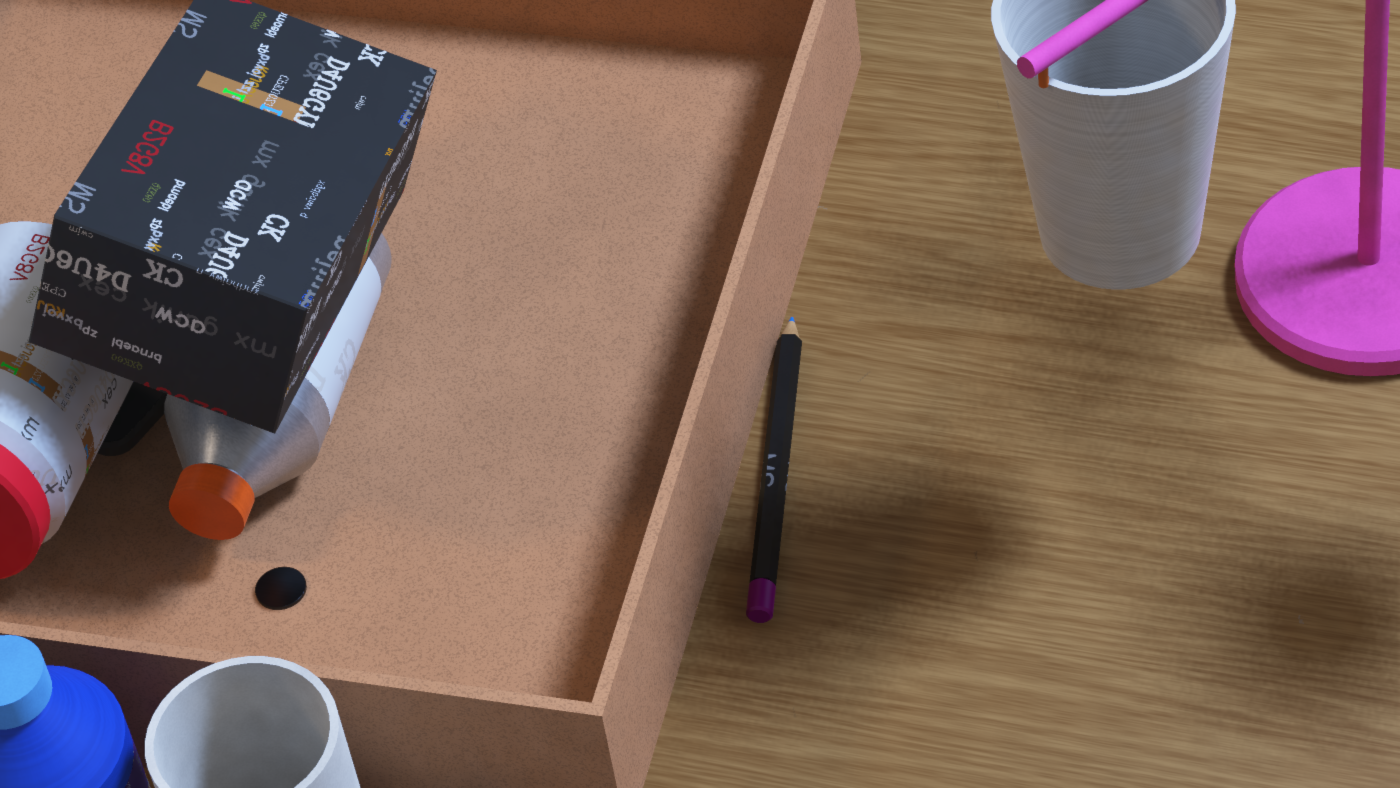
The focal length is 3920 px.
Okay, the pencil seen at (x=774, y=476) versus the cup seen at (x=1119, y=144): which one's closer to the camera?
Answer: cup
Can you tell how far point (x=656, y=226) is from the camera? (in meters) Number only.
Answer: 1.61
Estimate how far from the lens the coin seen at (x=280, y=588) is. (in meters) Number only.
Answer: 1.50
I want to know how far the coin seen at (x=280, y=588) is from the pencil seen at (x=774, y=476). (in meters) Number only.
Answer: 0.19
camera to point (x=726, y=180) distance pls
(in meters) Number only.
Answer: 1.62
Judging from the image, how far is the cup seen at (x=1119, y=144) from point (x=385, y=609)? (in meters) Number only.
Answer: 0.36
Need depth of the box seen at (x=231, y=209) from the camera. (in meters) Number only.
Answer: 1.43
